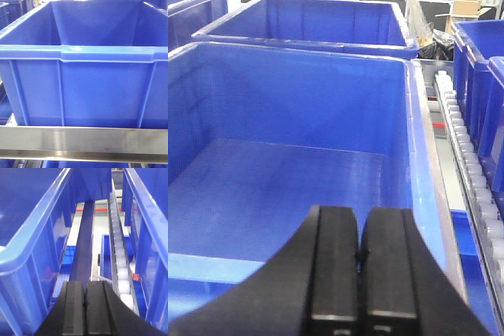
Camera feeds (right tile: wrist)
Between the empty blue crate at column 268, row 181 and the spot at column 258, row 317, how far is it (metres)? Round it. 0.49 metres.
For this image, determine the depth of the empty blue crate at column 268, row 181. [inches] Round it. 22 inches.
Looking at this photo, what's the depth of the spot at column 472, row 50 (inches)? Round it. 26 inches.
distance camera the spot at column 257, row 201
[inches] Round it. 20 inches.
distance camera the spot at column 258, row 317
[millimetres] 67 millimetres.
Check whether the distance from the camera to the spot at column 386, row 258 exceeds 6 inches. No.
